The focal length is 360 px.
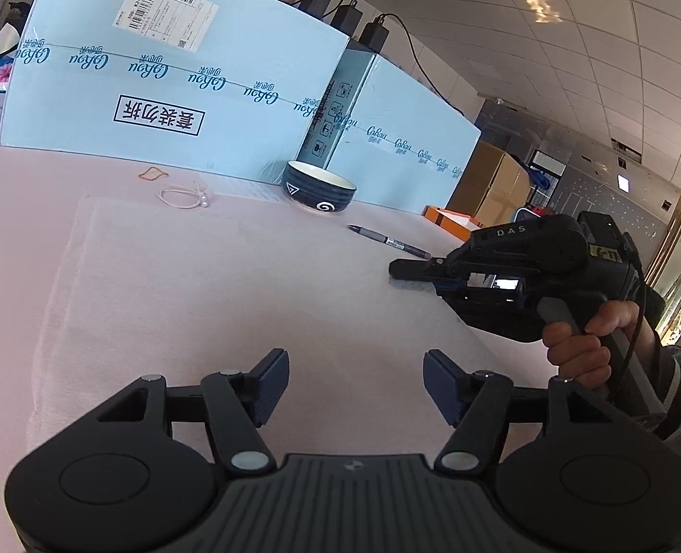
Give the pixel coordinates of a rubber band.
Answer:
[151, 174]

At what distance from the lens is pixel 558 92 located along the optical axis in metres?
3.685

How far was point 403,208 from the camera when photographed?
0.844m

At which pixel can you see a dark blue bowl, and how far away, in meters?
(320, 192), 0.497 meters

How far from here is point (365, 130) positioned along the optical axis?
631mm

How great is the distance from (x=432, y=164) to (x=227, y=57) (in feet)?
1.816

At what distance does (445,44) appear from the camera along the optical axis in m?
4.217

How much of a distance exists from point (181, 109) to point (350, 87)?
30.2 cm

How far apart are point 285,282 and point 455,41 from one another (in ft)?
16.863

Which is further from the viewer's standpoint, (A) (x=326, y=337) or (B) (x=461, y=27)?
(B) (x=461, y=27)

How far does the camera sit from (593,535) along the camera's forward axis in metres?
0.033

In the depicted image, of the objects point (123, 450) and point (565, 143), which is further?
point (565, 143)

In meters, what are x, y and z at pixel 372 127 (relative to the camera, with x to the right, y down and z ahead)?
(0.060, -0.282, 0.638)

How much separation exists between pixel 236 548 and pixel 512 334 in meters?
0.282

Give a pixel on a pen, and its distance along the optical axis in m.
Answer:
[389,243], 0.528 m

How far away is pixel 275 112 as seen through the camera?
0.508 meters

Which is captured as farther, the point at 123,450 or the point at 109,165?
the point at 109,165

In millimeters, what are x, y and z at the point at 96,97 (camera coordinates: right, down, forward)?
(-320, -230, 342)

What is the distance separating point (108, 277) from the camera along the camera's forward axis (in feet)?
0.672

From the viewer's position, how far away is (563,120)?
4591mm
